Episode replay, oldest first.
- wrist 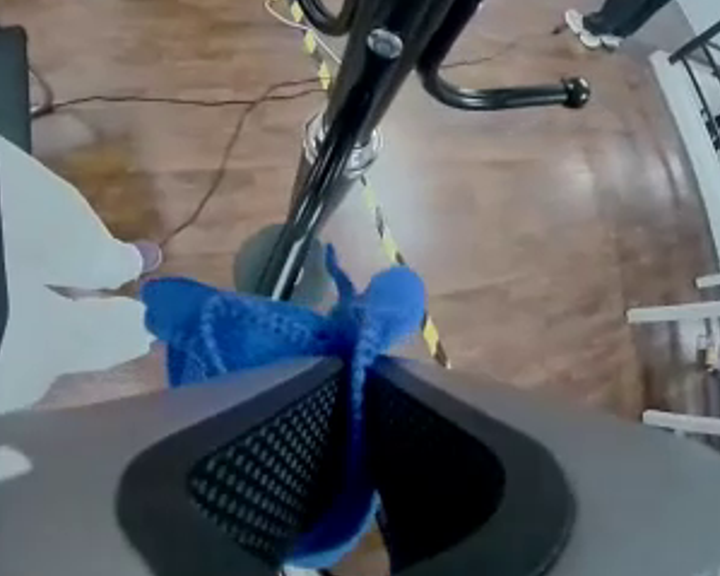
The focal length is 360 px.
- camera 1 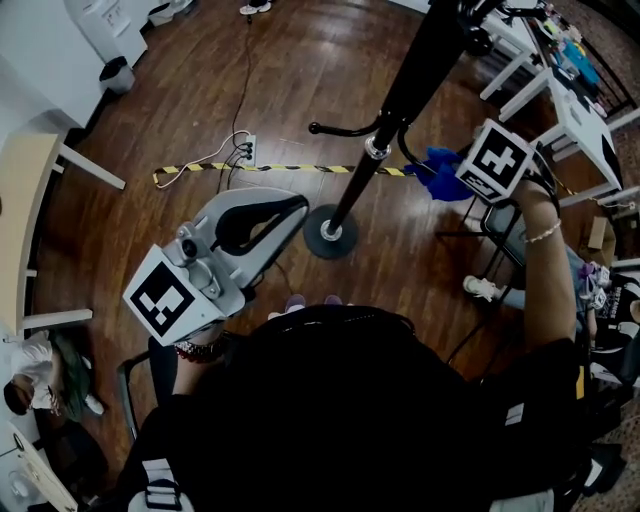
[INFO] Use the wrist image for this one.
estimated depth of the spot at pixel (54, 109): 0.98 metres
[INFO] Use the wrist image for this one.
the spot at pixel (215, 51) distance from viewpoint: 1.13 metres
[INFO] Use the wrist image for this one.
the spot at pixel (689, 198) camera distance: 1.80 metres
